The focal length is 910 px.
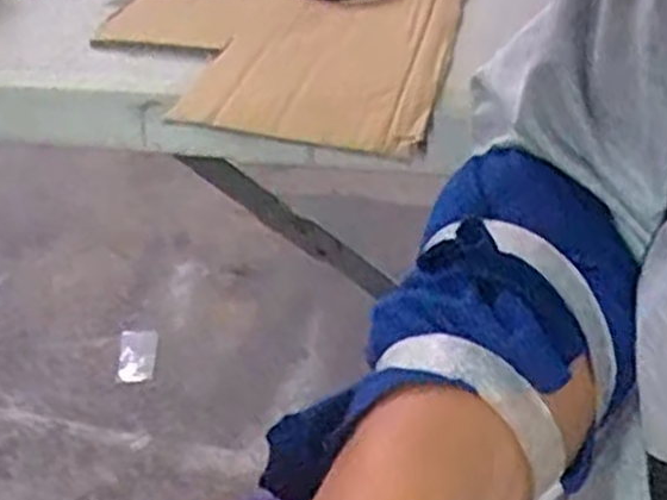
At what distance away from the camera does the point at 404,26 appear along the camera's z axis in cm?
51.2

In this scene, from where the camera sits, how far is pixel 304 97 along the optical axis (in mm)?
441

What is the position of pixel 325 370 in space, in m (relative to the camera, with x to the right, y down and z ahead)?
(-0.013, 0.198, 1.488)

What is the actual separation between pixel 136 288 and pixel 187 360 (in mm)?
240

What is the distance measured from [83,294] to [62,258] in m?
0.102

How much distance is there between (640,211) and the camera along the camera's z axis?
0.319 m

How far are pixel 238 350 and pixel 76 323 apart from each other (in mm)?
311

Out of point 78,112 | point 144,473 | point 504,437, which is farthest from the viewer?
point 144,473

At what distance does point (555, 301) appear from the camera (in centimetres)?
29.8

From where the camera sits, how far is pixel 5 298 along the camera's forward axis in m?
1.617

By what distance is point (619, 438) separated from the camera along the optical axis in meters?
0.329

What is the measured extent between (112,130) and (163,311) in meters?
1.097

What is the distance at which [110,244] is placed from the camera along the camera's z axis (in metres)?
1.763

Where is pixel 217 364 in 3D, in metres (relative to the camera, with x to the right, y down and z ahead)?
(-0.188, 0.186, 1.468)

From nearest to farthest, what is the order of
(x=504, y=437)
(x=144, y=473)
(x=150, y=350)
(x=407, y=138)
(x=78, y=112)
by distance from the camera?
(x=504, y=437)
(x=407, y=138)
(x=78, y=112)
(x=144, y=473)
(x=150, y=350)

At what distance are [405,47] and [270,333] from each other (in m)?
1.065

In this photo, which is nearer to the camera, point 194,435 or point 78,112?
point 78,112

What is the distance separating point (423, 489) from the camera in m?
0.247

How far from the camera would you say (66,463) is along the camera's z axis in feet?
4.220

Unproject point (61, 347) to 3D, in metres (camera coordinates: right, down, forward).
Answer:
(-0.460, 0.164, 1.533)

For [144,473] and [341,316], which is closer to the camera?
[144,473]

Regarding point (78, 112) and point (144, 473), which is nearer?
point (78, 112)

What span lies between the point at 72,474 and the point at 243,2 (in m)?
0.916
